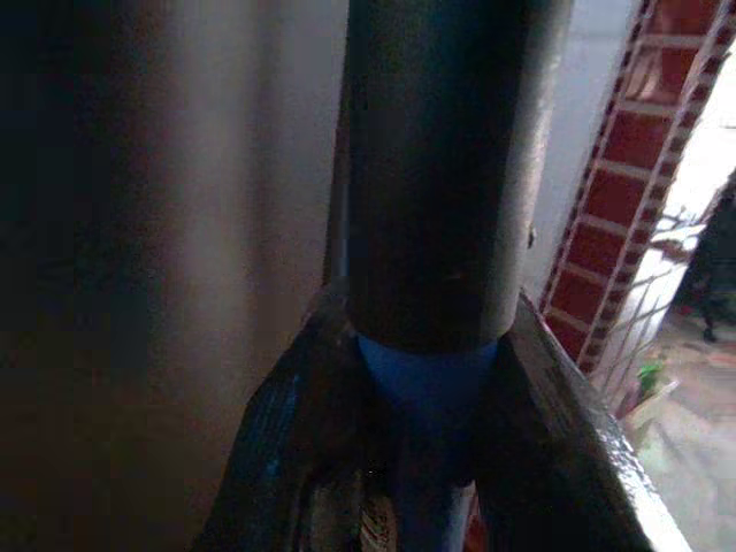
Query: Would the spot at (465, 338) be more than 10 centimeters from the camera in this shot?
Result: No.
Query: Would the spot at (451, 332) be more than 4 centimeters from the camera in this shot?
Result: Yes.
Query: Would the spot at (707, 83) be more than 21 centimeters from the camera in this shot?
Result: Yes.
